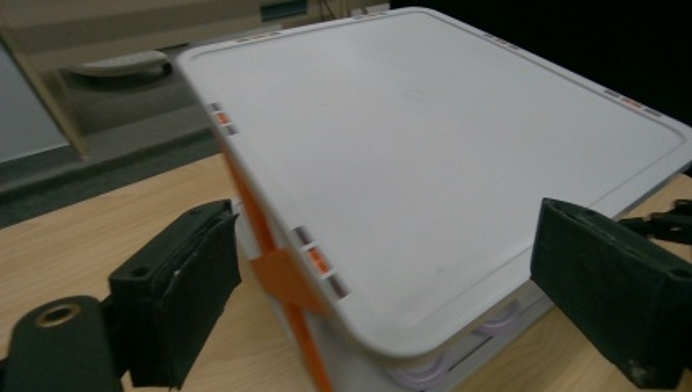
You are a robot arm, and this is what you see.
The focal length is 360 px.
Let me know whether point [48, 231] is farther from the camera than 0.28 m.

yes

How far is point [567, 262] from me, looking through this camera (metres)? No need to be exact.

The camera is 0.08 m from point [567, 262].

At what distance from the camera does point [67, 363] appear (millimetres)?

Approximately 48 mm.

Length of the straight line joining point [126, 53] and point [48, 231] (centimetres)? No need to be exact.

114 cm

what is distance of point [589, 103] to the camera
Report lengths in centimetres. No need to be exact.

Its depth is about 23 cm.

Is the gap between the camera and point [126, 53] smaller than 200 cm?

yes

